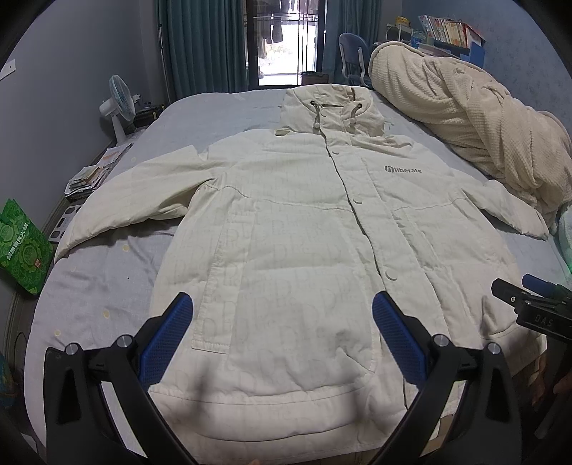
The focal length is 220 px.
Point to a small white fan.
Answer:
[119,104]

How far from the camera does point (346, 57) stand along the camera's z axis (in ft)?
3.805

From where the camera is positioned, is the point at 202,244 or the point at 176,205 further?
the point at 176,205

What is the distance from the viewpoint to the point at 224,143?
0.425 metres

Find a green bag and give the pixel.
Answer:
[22, 246]

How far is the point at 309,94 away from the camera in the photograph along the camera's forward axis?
44.7cm

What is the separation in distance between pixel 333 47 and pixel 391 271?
228.5 cm

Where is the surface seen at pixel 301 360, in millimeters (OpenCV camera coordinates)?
(13, 92, 141)

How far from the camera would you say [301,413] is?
117 mm

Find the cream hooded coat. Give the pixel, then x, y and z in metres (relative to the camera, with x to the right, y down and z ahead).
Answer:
(304, 250), at (0.020, 0.017, 0.224)

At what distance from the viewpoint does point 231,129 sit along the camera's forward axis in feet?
1.746

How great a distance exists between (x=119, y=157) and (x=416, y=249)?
163.3 centimetres

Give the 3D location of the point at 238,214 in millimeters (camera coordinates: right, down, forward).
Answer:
(-57, -25, 271)

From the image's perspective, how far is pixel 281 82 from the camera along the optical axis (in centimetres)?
209.6

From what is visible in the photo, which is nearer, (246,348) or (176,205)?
(246,348)

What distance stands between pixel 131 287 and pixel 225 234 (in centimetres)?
14.4

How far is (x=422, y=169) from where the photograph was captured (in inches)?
14.92

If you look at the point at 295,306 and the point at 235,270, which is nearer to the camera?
the point at 295,306

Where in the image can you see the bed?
(96, 286)

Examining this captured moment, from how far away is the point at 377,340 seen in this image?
15.8cm

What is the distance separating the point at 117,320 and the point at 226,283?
156 mm
